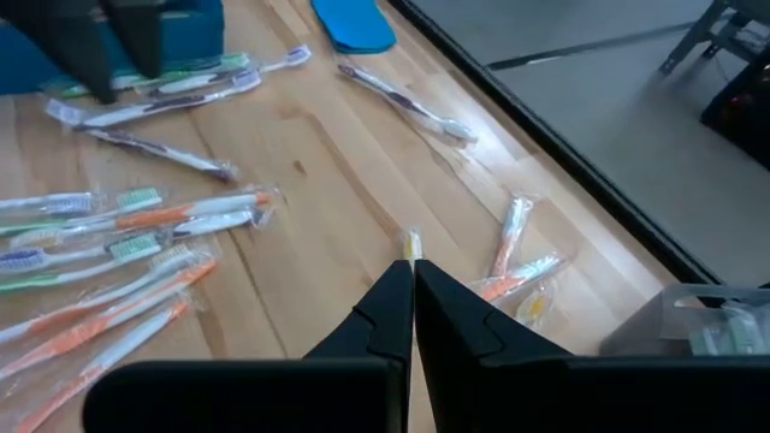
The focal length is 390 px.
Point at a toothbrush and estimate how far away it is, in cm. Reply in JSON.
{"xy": [452, 128], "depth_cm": 45.9}
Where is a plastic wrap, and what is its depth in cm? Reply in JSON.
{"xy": [220, 168], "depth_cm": 35.8}
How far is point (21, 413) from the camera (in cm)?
22.8
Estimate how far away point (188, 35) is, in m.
0.407
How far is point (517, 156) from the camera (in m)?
0.451
